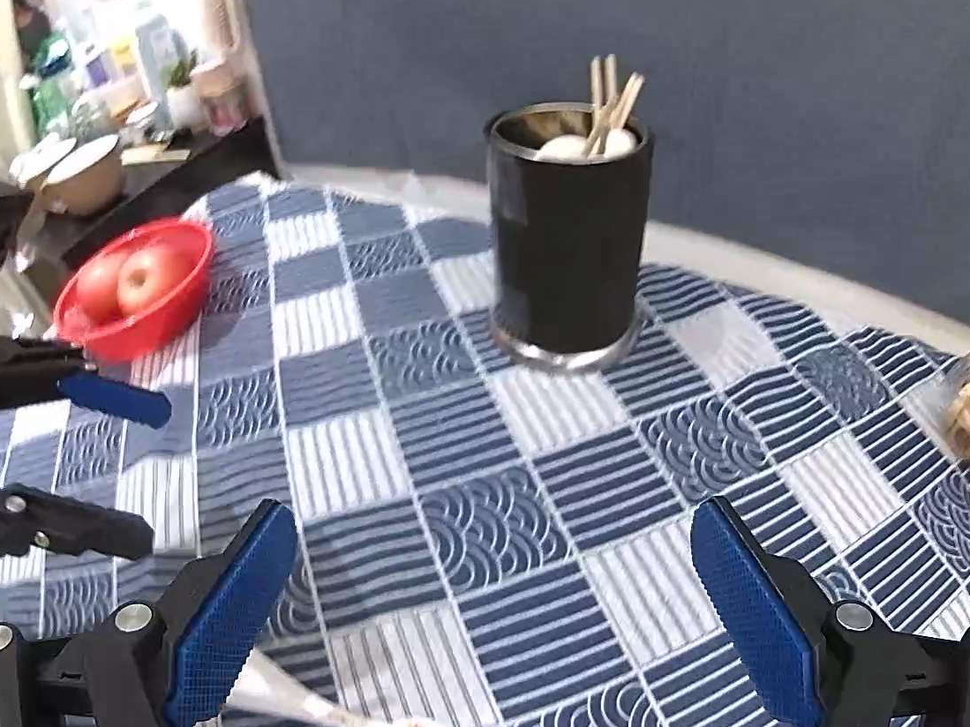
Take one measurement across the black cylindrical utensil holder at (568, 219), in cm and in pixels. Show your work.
Real span ≈ 9.6 cm
Opposite edges: (494, 237), (642, 237)
Apparent span = 642 − 494 = 148 px
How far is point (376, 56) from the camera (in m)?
0.521
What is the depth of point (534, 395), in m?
0.372
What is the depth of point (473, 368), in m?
0.394
